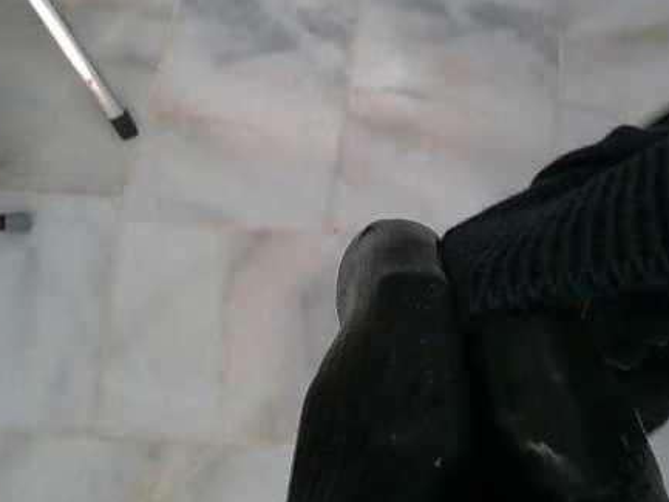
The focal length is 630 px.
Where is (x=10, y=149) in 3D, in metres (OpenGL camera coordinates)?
(-0.414, 0.132, -0.837)

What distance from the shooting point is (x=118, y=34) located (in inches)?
34.18

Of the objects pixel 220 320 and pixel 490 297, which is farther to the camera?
pixel 220 320

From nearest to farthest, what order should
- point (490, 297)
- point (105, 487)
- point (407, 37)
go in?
point (490, 297) → point (105, 487) → point (407, 37)

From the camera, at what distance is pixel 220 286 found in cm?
74.7

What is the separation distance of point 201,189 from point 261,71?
178 millimetres

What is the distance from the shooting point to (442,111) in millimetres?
776

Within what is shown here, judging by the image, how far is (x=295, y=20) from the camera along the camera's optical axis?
0.838m

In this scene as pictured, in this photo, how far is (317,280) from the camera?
73.5cm

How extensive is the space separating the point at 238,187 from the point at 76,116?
0.807ft

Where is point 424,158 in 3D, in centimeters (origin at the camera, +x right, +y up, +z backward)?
(11.1, 11.5, -76.3)

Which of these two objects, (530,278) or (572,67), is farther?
(572,67)

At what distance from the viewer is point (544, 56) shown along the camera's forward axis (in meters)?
0.778

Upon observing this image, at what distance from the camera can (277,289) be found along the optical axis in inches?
29.03

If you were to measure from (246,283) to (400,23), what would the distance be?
39.8 centimetres

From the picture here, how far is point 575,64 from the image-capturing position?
2.530ft

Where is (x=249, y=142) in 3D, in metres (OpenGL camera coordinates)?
(-0.107, 0.137, -0.797)

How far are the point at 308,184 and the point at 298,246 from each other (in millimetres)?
79

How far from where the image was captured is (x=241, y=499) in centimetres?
68.2

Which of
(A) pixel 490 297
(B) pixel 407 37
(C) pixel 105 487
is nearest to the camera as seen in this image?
(A) pixel 490 297

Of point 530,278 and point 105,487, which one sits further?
point 105,487

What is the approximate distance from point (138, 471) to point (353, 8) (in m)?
0.623

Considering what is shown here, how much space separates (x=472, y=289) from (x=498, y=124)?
2.437ft
